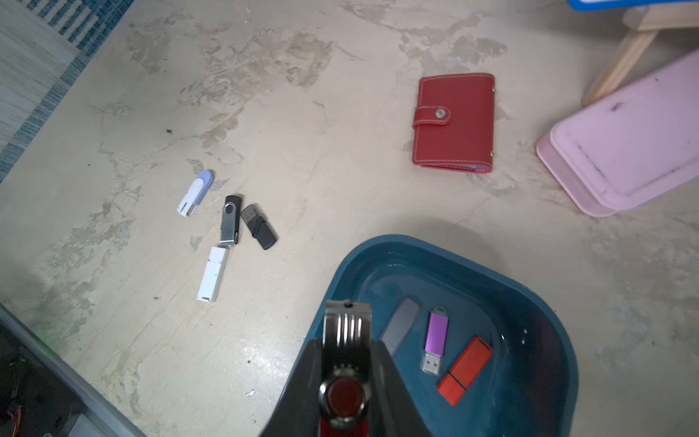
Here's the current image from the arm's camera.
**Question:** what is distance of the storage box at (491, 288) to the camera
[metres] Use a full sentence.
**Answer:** The estimated depth of the storage box at (491, 288) from the camera is 0.191 metres.

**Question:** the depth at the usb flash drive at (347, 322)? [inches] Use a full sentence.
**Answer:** The distance between the lens and the usb flash drive at (347, 322) is 3.5 inches.

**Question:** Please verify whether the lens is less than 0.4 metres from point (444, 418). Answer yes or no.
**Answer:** yes

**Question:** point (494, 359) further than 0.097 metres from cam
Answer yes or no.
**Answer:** yes

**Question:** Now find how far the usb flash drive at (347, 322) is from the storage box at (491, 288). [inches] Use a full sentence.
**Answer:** The storage box at (491, 288) and the usb flash drive at (347, 322) sit about 6.0 inches from each other.

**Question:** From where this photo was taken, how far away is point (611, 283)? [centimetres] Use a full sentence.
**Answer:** Point (611, 283) is at a depth of 21.5 centimetres.

